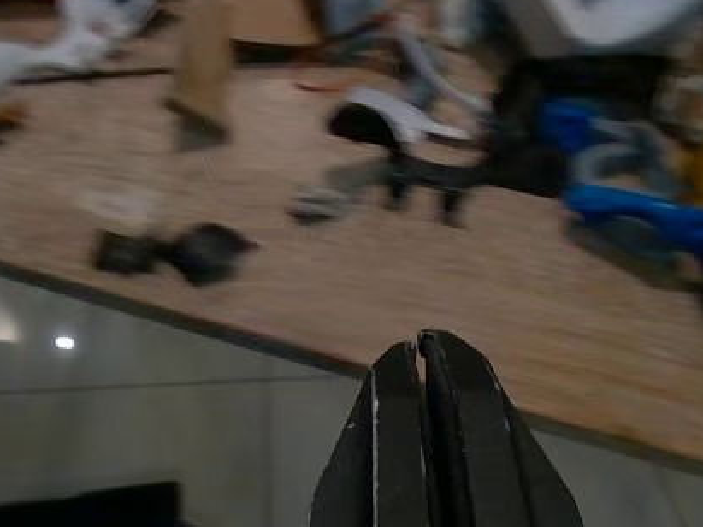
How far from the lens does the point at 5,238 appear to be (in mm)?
244

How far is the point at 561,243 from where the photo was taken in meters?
0.258

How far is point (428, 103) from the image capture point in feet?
1.027

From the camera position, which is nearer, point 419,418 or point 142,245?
point 419,418

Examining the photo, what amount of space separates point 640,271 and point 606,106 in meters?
0.076

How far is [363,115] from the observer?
0.294 meters

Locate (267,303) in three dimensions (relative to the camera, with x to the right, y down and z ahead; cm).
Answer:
(-2.7, 1.3, 23.0)

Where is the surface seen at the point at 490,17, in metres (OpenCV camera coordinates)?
(0.072, -0.128, 0.363)

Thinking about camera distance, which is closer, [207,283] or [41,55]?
[207,283]

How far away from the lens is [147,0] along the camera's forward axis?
0.358m

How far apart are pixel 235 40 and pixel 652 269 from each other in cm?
21.8

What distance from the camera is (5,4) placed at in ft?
1.185

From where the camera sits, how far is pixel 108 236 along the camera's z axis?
240 mm

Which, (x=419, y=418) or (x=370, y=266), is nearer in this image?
(x=419, y=418)

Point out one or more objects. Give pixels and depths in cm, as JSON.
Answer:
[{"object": "black scraps", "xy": [175, 250], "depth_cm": 23.9}]

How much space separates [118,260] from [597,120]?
18.9 cm

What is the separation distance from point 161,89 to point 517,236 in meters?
0.171

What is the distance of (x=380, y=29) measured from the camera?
1.133 ft
